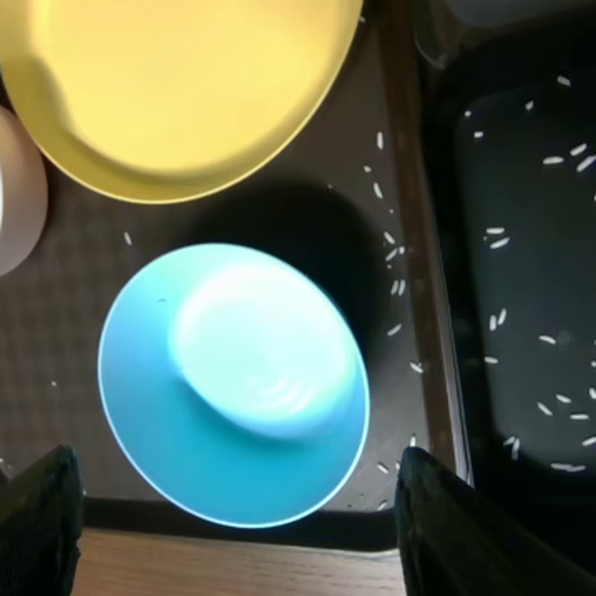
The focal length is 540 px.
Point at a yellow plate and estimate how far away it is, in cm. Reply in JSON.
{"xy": [168, 90], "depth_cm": 25.6}
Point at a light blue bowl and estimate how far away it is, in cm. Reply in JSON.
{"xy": [249, 459], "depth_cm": 25.5}
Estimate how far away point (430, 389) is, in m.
0.231
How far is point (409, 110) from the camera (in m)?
0.214
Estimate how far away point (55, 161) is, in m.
0.262
